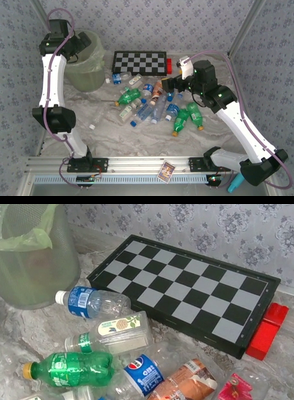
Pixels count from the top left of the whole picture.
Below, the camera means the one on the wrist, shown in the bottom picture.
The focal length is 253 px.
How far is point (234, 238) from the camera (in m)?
0.54
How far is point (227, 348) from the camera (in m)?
0.44
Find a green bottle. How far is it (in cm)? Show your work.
Position in the image: (73, 368)
Opposite edges: (22, 370), (114, 368)
Span in the image = √((114 - 22)² + (370 - 368)²) = 92 px
Real span ≈ 16.4 cm
Distance = focal length · real span / span in the image = 253 · 16.4 / 92 = 45.1 cm
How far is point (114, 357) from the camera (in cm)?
48.5
